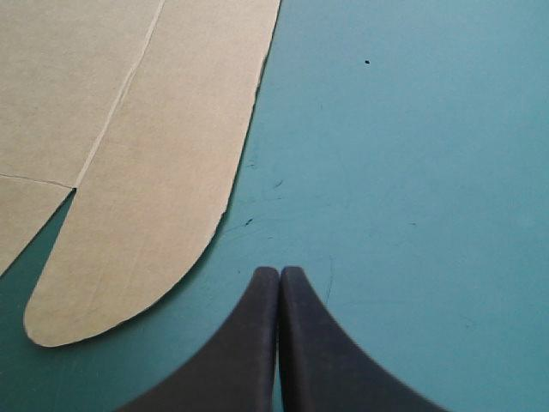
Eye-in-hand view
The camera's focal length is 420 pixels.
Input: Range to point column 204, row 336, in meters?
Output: About 0.230 meters.
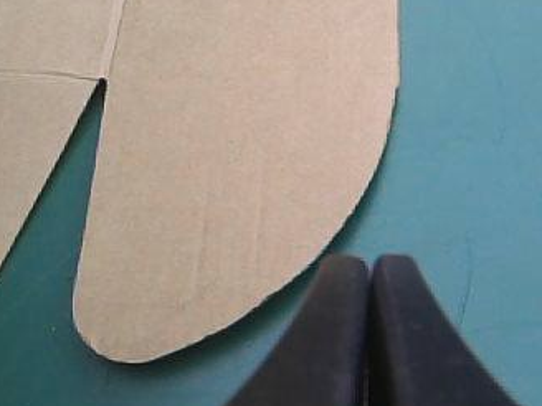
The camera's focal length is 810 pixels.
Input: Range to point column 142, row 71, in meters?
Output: About 0.279 meters.
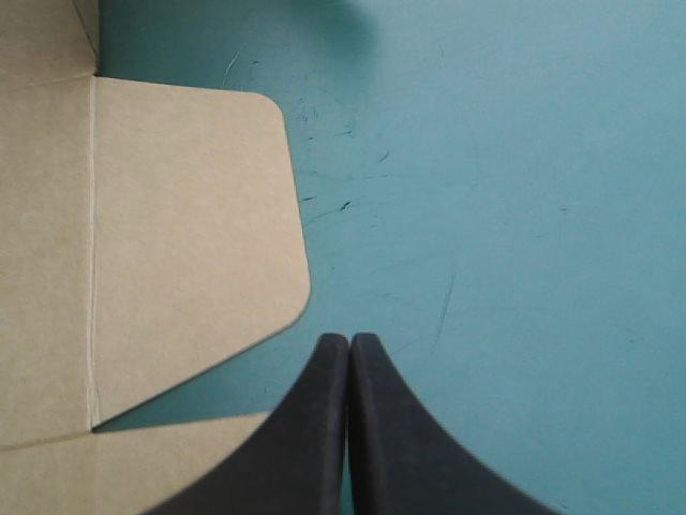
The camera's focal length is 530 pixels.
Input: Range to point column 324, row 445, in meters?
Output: About 0.075 meters.
